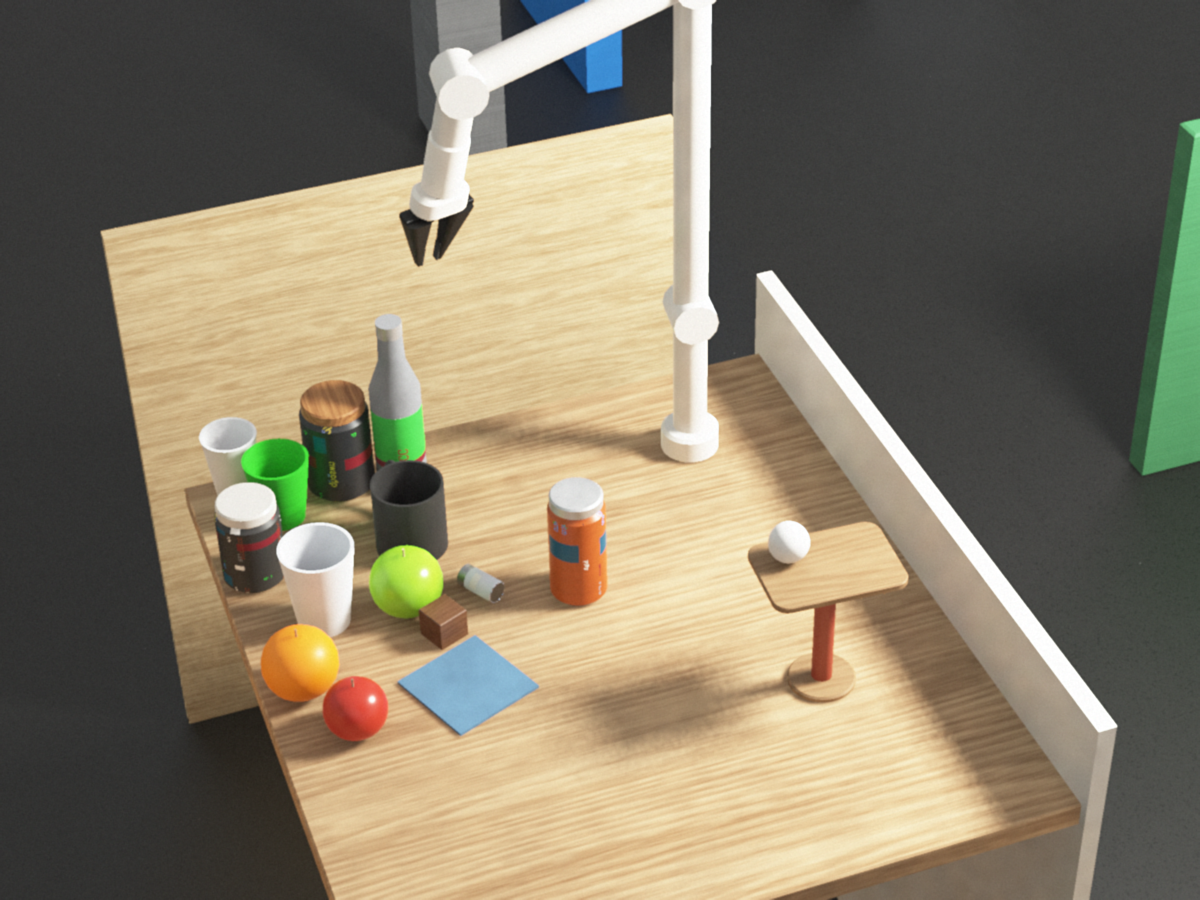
Input: Tell me how far it is between the jar at <337, 440> and the spot at pixel <669, 368>.
(1) 2.6 feet
(2) 1.3 feet
Output: (1) 2.6 feet
Input: What's the distance from my viewpoint to the cup at <227, 450>?
(1) 9.3 feet
(2) 19.1 feet
(3) 39.4 feet
Output: (1) 9.3 feet
Input: Is the mug at <409, 507> less than 20 feet away from where the picture was taken?
(1) No
(2) Yes
Output: (2) Yes
Input: From the camera, how far is the jar at <337, 440>?
(1) 9.0 feet
(2) 5.8 feet
(3) 3.7 feet
(4) 14.2 feet
Output: (1) 9.0 feet
Input: How far into the scene is the spot at pixel <548, 34>, counting from the camera?
(1) 8.0 feet
(2) 11.4 feet
Output: (1) 8.0 feet
Input: Work out how far the spot at pixel <1115, 743> is from the camera's viewpoint.
(1) 16.3 feet
(2) 11.3 feet
Output: (2) 11.3 feet
Input: What depth does the camera see the spot at pixel <282, 694> at?
(1) 8.3 feet
(2) 17.6 feet
Output: (1) 8.3 feet
Input: how far away is the spot at pixel <399, 386> from the camera in this shot
(1) 9.0 feet
(2) 2.9 feet
(3) 5.1 feet
Output: (1) 9.0 feet
